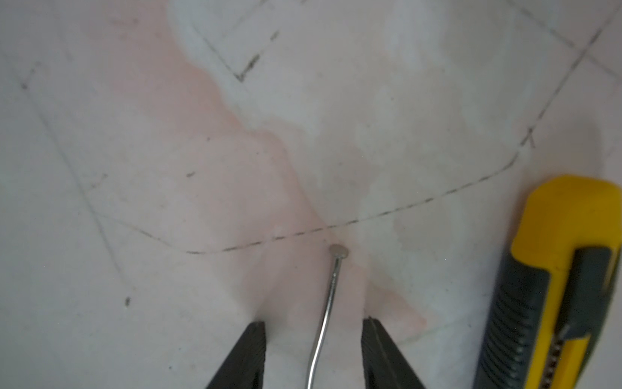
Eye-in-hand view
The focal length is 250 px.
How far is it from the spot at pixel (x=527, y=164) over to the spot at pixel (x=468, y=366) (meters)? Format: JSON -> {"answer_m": 0.071}
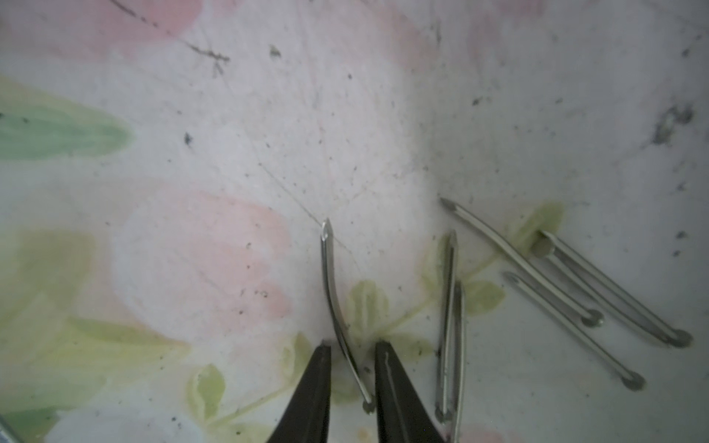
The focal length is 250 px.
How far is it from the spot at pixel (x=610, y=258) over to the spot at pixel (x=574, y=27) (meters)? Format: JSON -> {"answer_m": 0.074}
